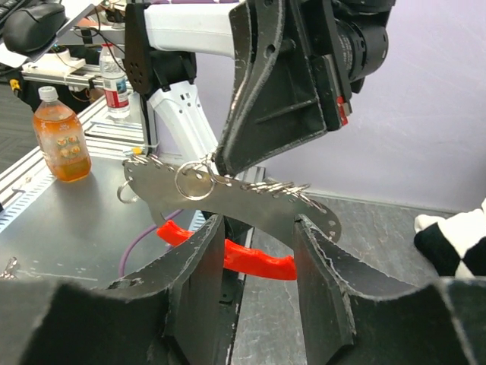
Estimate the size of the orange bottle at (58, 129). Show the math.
Real size ~ 20.6 cm
Opposite edges: (47, 86), (72, 181)
Size in the image = sqrt((72 - 47)**2 + (181 - 86)**2) = 98 px
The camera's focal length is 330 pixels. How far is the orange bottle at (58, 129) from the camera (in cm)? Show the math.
Distance from the camera = focal length * real size / size in the image = 330 * 20.6 / 98 = 69.4 cm
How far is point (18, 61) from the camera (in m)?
0.447
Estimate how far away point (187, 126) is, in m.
0.493
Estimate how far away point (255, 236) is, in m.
0.670
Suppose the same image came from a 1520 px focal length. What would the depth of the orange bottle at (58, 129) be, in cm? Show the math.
Distance from the camera = focal length * real size / size in the image = 1520 * 20.6 / 98 = 319.5 cm
